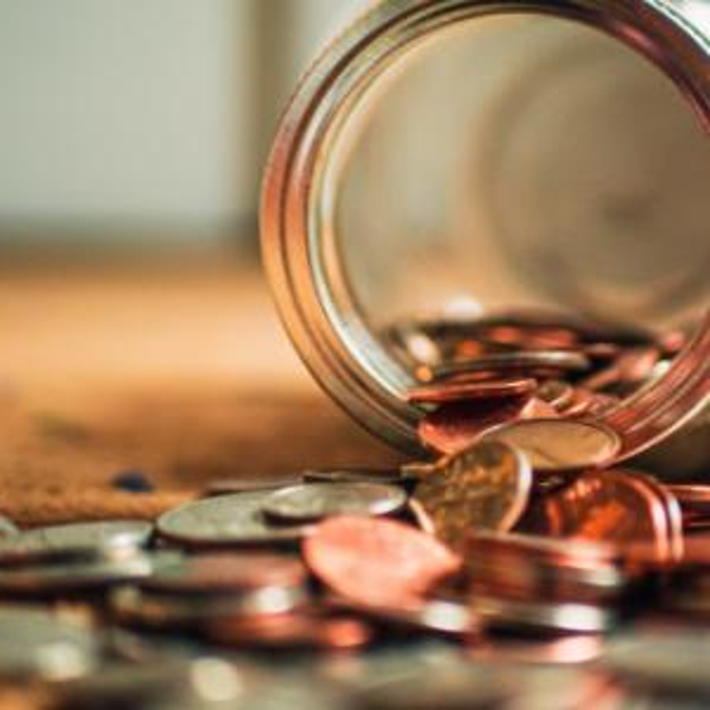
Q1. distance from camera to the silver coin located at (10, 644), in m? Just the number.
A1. 0.234

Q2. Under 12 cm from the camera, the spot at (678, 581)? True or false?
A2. false

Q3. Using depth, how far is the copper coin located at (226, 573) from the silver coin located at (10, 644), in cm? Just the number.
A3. 2.5

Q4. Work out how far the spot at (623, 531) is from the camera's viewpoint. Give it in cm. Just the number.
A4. 25.6

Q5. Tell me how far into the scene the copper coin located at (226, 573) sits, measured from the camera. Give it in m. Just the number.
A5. 0.242

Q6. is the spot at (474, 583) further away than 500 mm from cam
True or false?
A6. false

